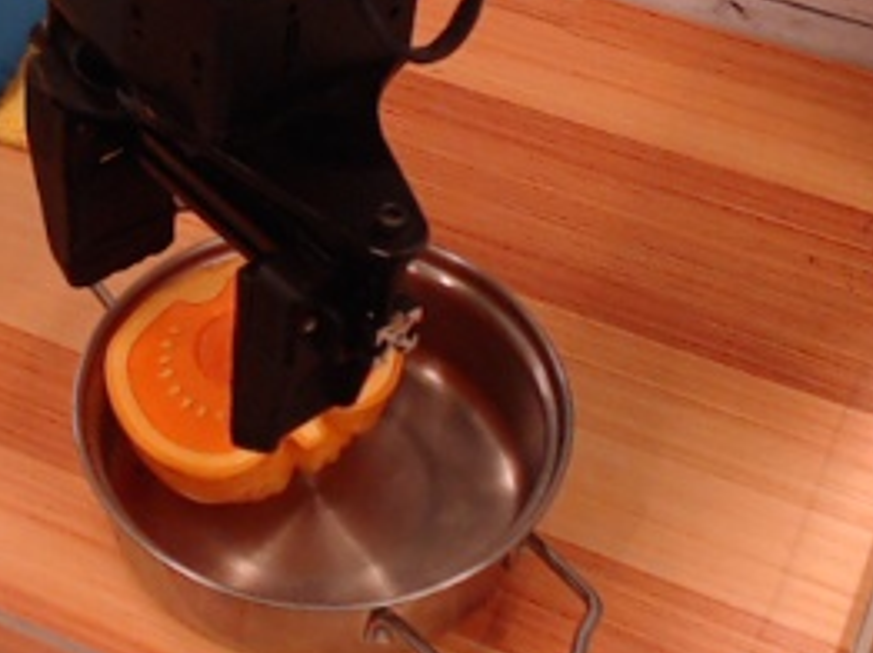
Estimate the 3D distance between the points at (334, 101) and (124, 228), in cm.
7.2
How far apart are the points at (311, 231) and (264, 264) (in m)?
0.010
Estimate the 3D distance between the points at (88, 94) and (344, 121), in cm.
5.5
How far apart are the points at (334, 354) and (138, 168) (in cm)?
5.6
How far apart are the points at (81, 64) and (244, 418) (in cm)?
7.2
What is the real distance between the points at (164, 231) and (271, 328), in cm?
7.7
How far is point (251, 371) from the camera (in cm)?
35.9
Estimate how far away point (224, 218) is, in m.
0.362
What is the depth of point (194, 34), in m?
0.331
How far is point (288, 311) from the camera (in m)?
0.340
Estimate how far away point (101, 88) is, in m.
0.380
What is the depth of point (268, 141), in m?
0.343
